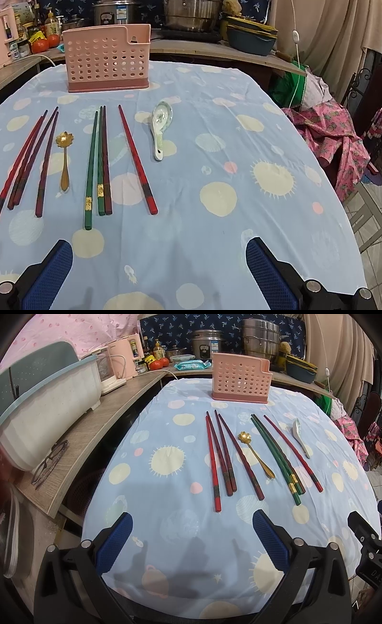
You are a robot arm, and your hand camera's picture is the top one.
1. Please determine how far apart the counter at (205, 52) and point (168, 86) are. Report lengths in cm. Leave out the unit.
36
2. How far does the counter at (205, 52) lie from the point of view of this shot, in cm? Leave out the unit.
74
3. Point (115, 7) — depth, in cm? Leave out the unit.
80
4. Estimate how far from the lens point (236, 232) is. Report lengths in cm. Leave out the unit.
21
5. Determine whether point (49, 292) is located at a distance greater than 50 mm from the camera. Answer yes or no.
yes
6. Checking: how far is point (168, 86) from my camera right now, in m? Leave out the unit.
0.48
